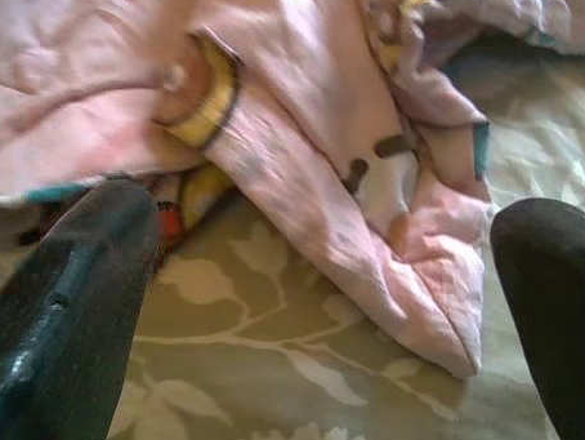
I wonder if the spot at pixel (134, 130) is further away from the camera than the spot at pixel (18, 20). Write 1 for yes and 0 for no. 0
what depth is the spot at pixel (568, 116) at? 33.6 centimeters.
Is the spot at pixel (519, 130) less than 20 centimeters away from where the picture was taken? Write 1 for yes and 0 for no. 0
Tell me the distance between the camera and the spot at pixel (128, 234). 8.4 centimeters.
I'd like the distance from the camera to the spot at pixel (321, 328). 26.8 centimeters.
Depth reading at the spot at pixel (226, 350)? 26.6 centimeters.
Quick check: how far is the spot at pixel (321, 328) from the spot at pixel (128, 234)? 19.6 centimeters.
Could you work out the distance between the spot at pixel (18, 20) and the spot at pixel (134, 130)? 13.7 centimeters.
